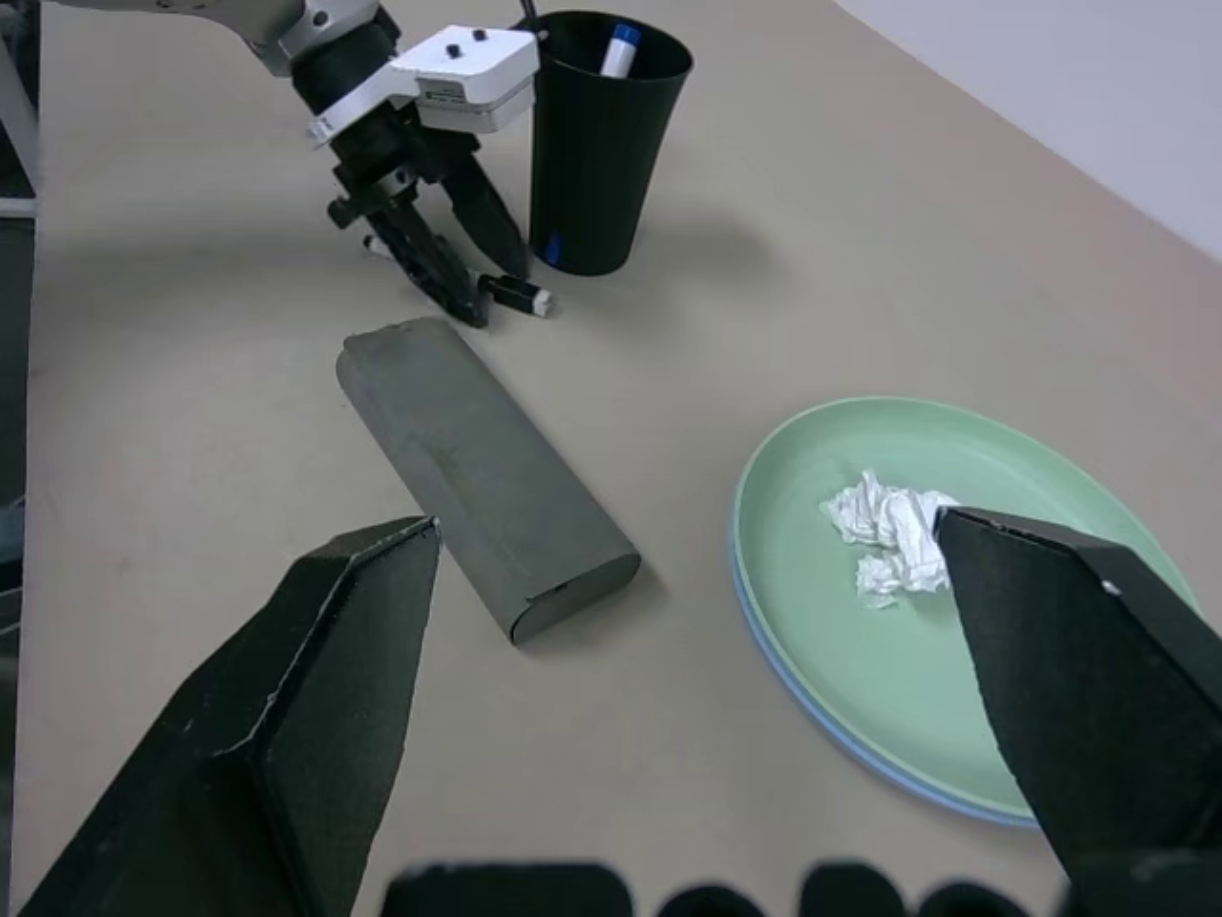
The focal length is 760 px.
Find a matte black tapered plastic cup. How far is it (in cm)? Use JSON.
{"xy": [587, 190], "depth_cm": 38.7}
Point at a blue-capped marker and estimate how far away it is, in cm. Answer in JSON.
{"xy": [621, 48], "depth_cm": 37.9}
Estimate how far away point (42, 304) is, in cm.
35.0
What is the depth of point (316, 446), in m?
0.32
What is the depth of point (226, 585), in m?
0.27
